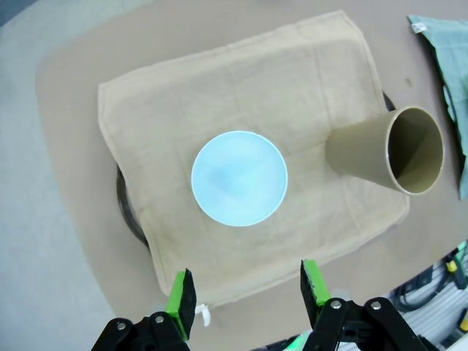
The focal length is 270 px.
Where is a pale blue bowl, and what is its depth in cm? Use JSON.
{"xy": [239, 172], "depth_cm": 32.3}
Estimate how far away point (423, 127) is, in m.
0.227
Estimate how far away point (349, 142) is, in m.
0.284
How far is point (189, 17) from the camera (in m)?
0.336
